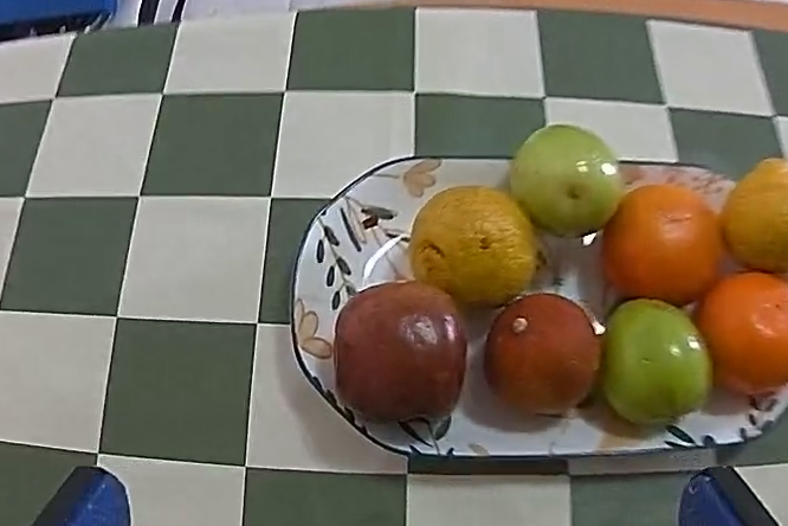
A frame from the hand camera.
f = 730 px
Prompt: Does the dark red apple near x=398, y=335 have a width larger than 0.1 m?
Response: no

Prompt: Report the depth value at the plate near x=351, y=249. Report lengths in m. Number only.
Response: 0.379

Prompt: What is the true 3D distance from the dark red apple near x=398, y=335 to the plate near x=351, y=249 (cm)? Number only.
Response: 9.0

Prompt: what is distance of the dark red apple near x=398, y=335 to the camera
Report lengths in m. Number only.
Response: 0.302

